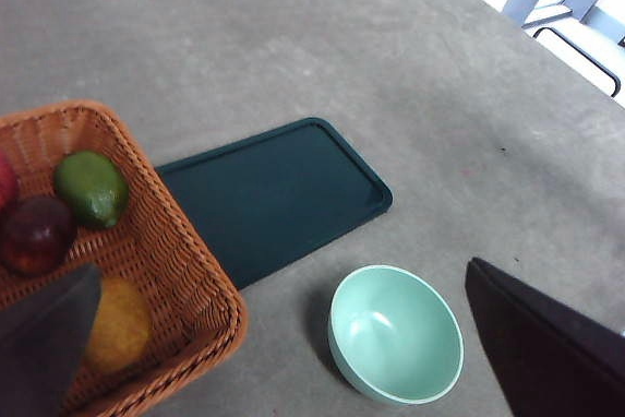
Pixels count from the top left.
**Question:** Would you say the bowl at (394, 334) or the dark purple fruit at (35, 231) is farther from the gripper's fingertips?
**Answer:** The bowl

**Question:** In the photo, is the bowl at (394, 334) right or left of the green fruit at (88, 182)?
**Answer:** Right

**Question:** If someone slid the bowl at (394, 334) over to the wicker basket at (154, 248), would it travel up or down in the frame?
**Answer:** Up

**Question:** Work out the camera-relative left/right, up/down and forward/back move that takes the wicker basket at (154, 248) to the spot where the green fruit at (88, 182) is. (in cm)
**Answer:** 5.4 cm left, 6.0 cm up, 1.3 cm back

